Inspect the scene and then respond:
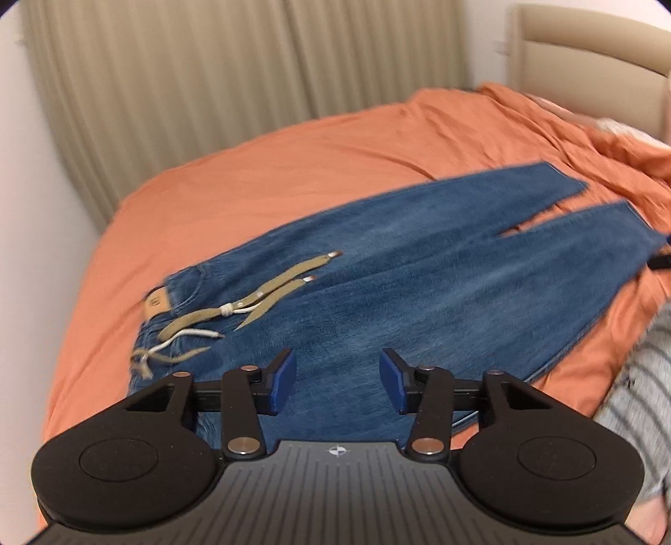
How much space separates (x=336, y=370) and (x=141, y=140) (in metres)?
1.457

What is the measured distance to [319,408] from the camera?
0.941 ft

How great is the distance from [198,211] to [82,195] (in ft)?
3.569

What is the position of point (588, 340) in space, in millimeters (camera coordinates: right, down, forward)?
(300, 67, 282)

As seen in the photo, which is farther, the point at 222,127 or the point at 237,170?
the point at 222,127

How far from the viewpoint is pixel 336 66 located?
1.292m

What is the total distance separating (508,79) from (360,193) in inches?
59.30

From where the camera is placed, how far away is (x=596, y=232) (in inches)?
15.75

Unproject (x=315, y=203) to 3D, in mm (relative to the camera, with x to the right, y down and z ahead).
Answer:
(-42, -153, 581)

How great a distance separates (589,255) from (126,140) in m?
1.691

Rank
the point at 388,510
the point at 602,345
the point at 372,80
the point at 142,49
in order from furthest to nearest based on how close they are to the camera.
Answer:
the point at 372,80 > the point at 142,49 > the point at 602,345 > the point at 388,510

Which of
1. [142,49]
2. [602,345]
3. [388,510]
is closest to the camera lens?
[388,510]

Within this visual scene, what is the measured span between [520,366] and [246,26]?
1.590 metres

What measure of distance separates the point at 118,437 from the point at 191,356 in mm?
297

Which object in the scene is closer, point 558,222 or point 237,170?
point 558,222

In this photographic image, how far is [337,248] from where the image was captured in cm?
47.4

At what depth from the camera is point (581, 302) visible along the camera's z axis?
32.5 centimetres

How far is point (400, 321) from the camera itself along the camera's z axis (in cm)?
34.6

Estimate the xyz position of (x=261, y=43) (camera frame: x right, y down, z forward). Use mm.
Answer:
(-356, -1109, 1104)

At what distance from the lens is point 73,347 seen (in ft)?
1.218

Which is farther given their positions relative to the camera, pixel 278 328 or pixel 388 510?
pixel 278 328

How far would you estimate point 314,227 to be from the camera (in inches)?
20.28

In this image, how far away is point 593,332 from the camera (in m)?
0.287
